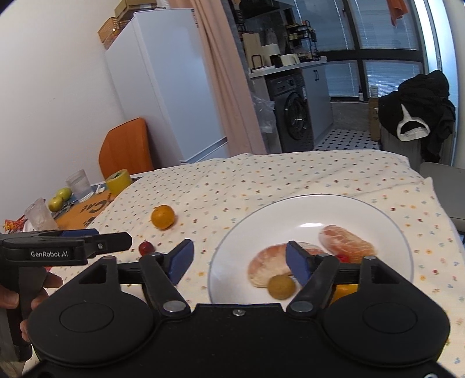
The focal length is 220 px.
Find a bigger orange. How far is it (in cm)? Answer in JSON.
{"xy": [163, 217], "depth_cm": 35.4}
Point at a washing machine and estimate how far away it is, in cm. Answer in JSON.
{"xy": [286, 89], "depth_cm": 163.3}
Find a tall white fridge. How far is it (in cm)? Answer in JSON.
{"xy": [157, 67], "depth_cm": 87.9}
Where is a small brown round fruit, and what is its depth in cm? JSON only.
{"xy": [281, 286], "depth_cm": 19.3}
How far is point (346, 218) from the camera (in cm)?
24.2
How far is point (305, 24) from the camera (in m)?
1.968
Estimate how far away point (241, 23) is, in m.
1.300
